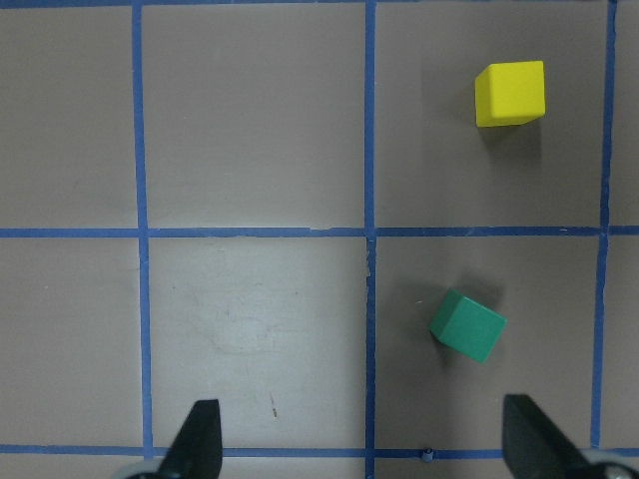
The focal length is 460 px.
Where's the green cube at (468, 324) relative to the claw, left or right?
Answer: right
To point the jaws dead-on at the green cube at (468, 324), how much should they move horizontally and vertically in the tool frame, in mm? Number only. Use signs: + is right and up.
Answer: [123, -52]
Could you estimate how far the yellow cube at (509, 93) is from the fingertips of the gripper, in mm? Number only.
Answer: 363
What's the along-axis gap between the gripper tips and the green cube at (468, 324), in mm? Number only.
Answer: 272
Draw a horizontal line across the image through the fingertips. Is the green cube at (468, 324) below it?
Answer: no
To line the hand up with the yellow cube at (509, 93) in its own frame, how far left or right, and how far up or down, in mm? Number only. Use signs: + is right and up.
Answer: [157, 162]
